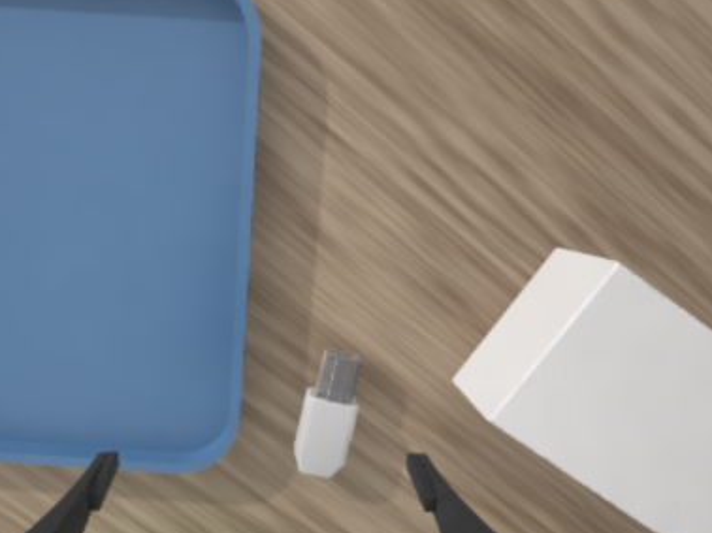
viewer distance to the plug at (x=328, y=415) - 0.178 meters
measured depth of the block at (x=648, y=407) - 0.167 meters
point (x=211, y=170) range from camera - 0.171 meters
